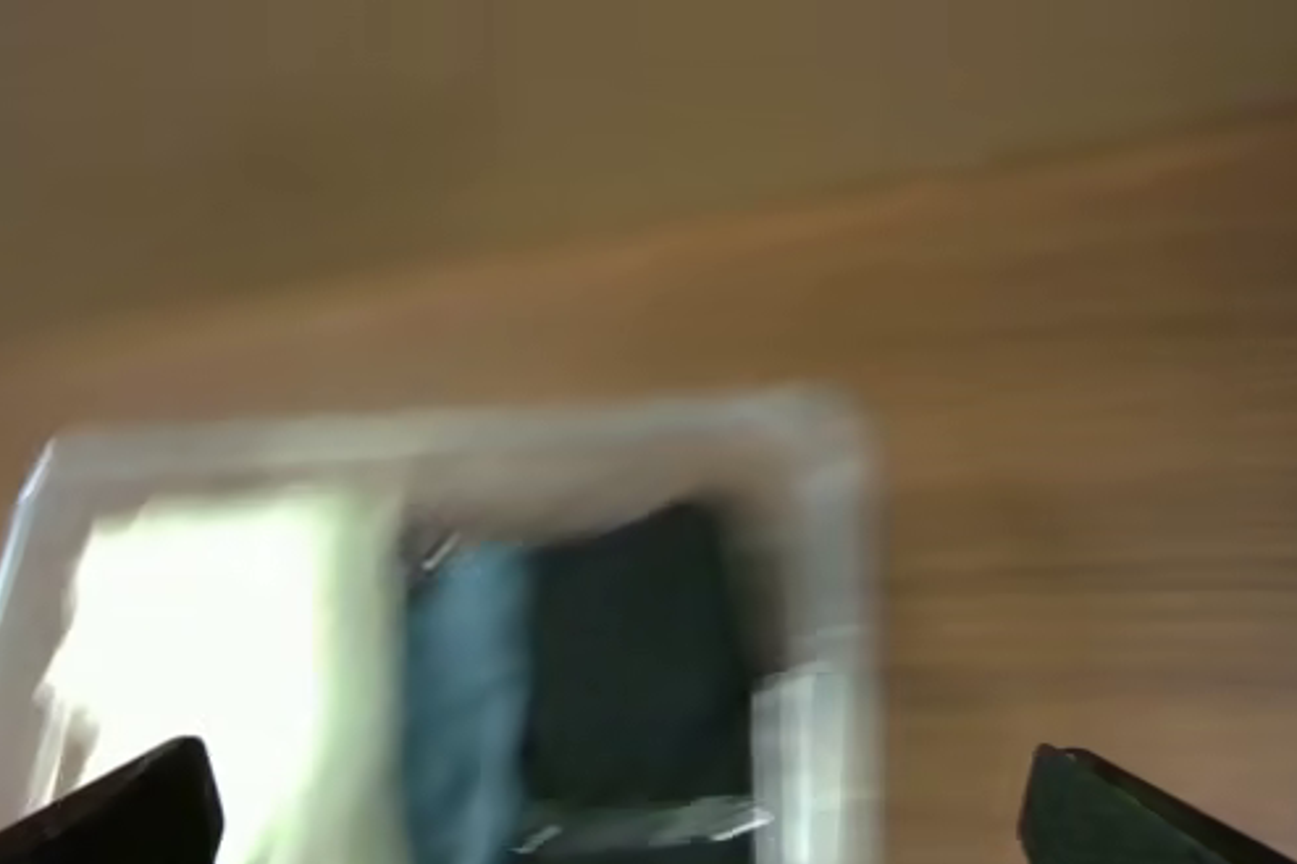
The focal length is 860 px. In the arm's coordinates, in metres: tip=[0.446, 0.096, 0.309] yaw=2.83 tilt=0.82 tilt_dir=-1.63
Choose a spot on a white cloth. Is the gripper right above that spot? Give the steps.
White cloth: at (232, 644)
Spot straight below the gripper: (809, 788)
Gap right in the image ~ -0.234 m
Gap up in the image ~ 0.054 m
Image right, in the arm's axes = (cos(yaw), sin(yaw)) = (cos(2.83), sin(2.83)) = (-0.952, 0.307)
Image up, in the arm's axes = (-sin(yaw), cos(yaw)) = (-0.307, -0.952)
Move = gap right * image right + gap up * image up = -0.234 * (-0.952, 0.307) + 0.054 * (-0.307, -0.952) = (0.206, -0.123) m
Goal = tip + move = (0.446, 0.096) + (0.206, -0.123) = (0.652, -0.027) m
Length of the move = sqrt(0.206**2 + (-0.123)**2) = 0.240 m
Lined up (within 0.02 m)? 0.240 >= 0.02, so no
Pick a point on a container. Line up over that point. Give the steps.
Container: at (518, 474)
Spot straight below the gripper: (809, 788)
Gap right in the image ~ -0.137 m
Gap up in the image ~ 0.145 m
Image right, in the arm's axes = (cos(yaw), sin(yaw)) = (cos(2.83), sin(2.83)) = (-0.952, 0.307)
Image up, in the arm's axes = (-sin(yaw), cos(yaw)) = (-0.307, -0.952)
Move = gap right * image right + gap up * image up = -0.137 * (-0.952, 0.307) + 0.145 * (-0.307, -0.952) = (0.086, -0.180) m
Goal = tip + move = (0.446, 0.096) + (0.086, -0.180) = (0.532, -0.084) m
Length of the move = sqrt(0.086**2 + (-0.180)**2) = 0.199 m
Lined up before moving (within 0.02 m)? 0.199 >= 0.02, so no
